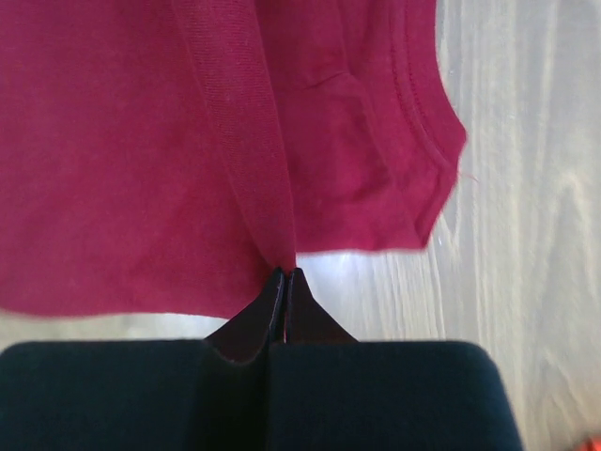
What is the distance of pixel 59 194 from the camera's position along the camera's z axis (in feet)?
0.65

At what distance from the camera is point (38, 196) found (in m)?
0.20

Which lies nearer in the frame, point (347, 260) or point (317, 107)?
point (317, 107)

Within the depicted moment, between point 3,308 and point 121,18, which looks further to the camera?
point 3,308

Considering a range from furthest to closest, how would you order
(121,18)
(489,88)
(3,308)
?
(3,308) → (489,88) → (121,18)

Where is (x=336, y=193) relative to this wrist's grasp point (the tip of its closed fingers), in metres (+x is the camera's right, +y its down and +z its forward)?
(0.025, -0.039, 0.058)

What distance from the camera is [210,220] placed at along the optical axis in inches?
8.19

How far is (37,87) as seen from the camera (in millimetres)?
179

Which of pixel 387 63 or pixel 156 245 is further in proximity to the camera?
pixel 156 245

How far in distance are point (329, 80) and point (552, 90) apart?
0.399 feet

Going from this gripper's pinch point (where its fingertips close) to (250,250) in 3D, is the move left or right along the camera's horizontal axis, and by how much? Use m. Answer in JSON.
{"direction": "left", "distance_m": 0.025}

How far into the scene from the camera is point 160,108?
18.6 cm

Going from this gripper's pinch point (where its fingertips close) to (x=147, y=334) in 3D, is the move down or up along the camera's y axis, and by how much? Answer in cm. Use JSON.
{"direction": "down", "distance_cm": 4.8}

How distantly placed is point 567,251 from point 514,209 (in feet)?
0.17

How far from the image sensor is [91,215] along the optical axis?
20.4 cm

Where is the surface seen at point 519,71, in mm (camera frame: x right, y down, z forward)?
(114, -82, 192)

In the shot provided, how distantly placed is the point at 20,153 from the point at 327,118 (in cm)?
16.1

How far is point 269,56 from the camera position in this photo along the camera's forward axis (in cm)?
17.9

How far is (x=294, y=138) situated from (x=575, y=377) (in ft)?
0.89

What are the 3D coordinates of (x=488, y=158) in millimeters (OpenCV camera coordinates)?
(105, -39, 207)

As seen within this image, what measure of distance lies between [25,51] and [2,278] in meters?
0.13

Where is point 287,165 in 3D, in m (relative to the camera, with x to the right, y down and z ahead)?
(-0.008, -0.033, 0.201)

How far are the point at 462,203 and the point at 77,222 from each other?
220mm

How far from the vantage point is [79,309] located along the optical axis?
222mm

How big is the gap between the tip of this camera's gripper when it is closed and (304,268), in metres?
0.08

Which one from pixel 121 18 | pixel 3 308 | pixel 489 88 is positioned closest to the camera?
pixel 121 18

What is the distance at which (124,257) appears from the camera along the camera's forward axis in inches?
8.37
